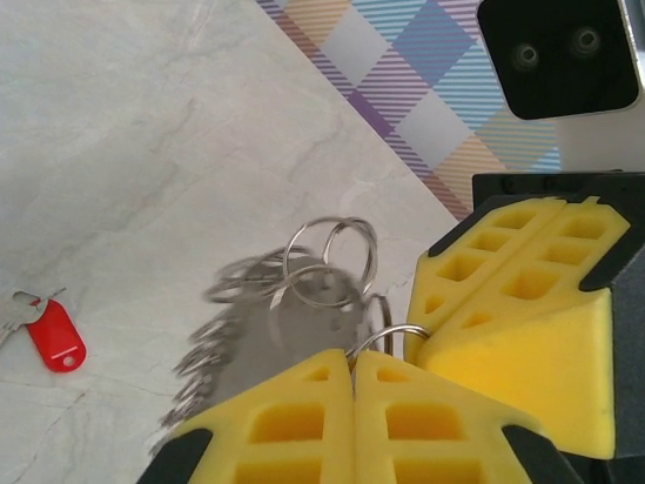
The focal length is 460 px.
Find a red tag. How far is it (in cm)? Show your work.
Position in the image: (54, 334)
Edges: (43, 314), (73, 369)
Apparent span = √((73 − 43)² + (369 − 314)²) = 63 px
Actual span ≈ 3.8 cm
Depth = focal length × actual span ÷ apparent span = 460 × 3.8 ÷ 63 = 27.7 cm
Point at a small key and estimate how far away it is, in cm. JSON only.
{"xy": [12, 313], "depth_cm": 26.8}
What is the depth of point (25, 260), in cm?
29.1
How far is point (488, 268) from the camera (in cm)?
10.8
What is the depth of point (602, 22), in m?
0.12
